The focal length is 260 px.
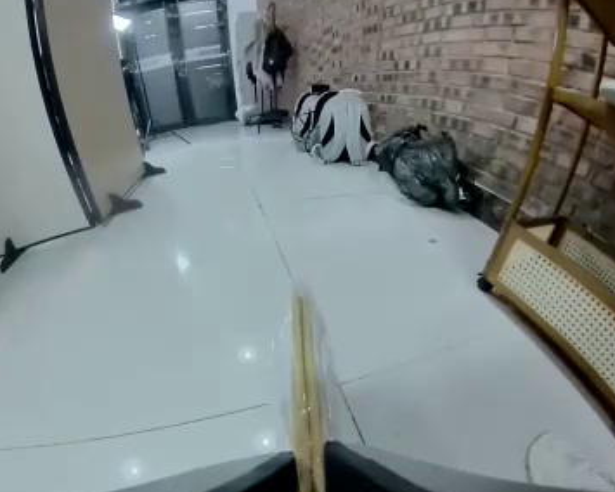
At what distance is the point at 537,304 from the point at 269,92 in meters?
3.406

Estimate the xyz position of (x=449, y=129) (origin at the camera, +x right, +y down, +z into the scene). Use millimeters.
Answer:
(586, -520, 1046)

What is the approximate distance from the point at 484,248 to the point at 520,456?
637mm

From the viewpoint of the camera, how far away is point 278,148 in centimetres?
205.7

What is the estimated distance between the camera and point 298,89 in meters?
2.771

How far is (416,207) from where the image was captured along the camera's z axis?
39.46 inches

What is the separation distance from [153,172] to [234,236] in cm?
123.0

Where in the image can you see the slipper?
(305,399)

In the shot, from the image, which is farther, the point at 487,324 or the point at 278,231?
the point at 278,231

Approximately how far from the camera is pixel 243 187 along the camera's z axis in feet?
3.927

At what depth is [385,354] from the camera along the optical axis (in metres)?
0.407

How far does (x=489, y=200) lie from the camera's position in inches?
35.06

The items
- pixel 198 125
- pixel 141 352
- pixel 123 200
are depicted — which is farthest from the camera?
pixel 198 125

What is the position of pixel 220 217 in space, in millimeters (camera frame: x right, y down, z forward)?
(-301, -107, 916)

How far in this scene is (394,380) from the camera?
361 mm

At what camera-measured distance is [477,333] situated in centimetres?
44.5

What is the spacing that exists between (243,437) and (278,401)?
2.90 inches

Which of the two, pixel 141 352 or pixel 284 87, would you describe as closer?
pixel 141 352
